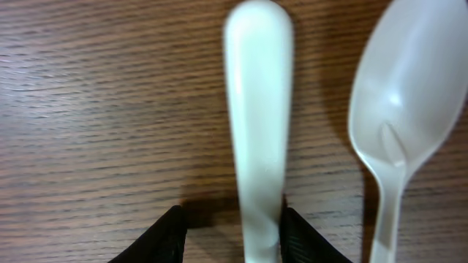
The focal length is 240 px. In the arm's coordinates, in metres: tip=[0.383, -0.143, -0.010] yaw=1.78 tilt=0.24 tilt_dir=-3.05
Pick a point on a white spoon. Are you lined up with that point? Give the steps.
White spoon: at (412, 80)
Where the gripper would land: (231, 213)
Error right in the image ≈ 0.062 m
Error up in the image ≈ 0.054 m
Image right, in the arm's axes = (cos(yaw), sin(yaw)) = (cos(1.78), sin(1.78)) = (-0.208, 0.978)
Image up, in the arm's axes = (-sin(yaw), cos(yaw)) = (-0.978, -0.208)
Move = error right × image right + error up × image up = 0.062 × (-0.208, 0.978) + 0.054 × (-0.978, -0.208) = (-0.066, 0.049) m
Target = tip + move = (0.383, -0.143) + (-0.066, 0.049) = (0.317, -0.094) m
Length of the move = √((-0.066)² + 0.049²) = 0.082 m
Lined up (within 0.02 m)? 0.082 ≥ 0.02, so no
